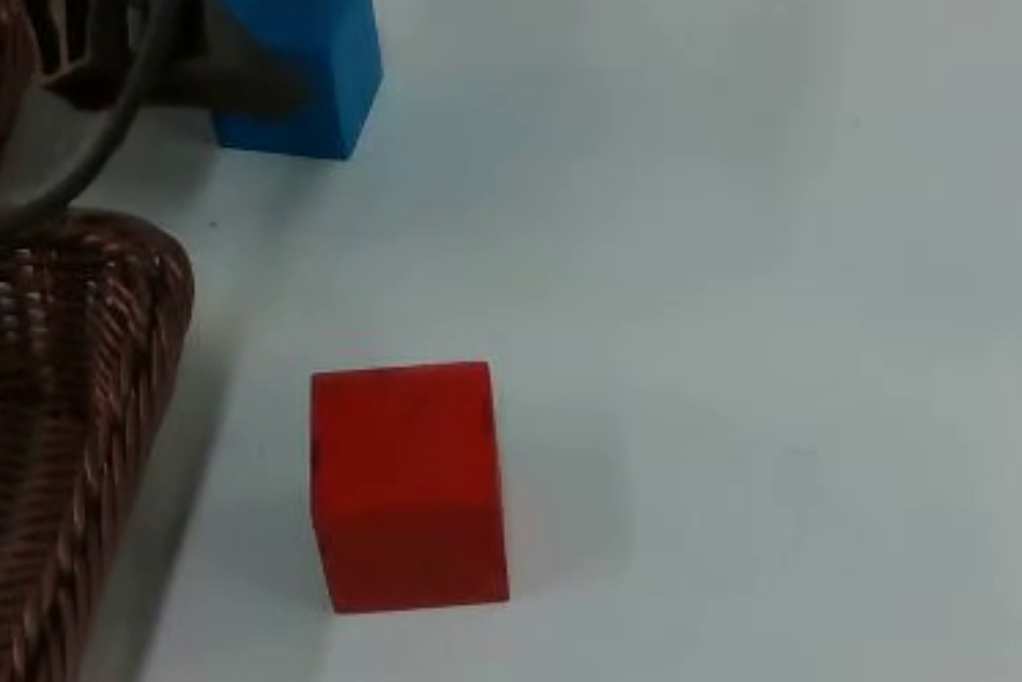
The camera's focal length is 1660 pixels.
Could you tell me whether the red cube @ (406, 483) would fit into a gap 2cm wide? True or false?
False.
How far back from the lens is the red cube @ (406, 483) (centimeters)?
Its depth is about 43.3cm.
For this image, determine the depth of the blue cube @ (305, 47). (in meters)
0.554m or so.
